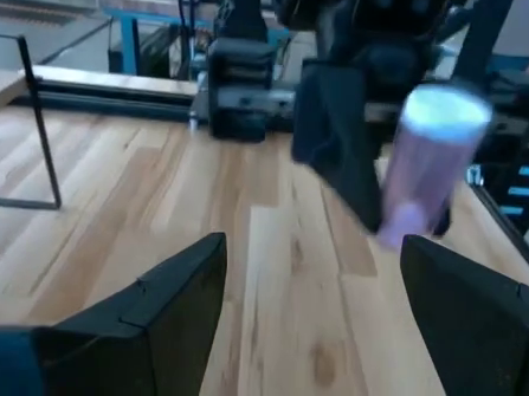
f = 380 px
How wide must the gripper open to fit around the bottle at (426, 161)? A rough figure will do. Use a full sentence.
The true width of the bottle at (426, 161) is 2 cm.
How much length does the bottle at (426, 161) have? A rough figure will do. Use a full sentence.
Measured end to end, the bottle at (426, 161) is approximately 6 cm.
